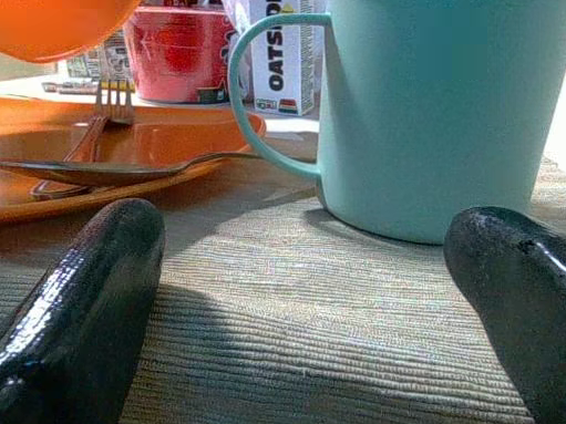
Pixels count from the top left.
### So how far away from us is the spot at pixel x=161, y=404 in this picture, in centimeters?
approximately 8.5 cm

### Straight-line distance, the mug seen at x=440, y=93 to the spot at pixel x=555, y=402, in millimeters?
approximately 87 mm

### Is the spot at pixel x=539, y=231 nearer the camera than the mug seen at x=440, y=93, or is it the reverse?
the spot at pixel x=539, y=231

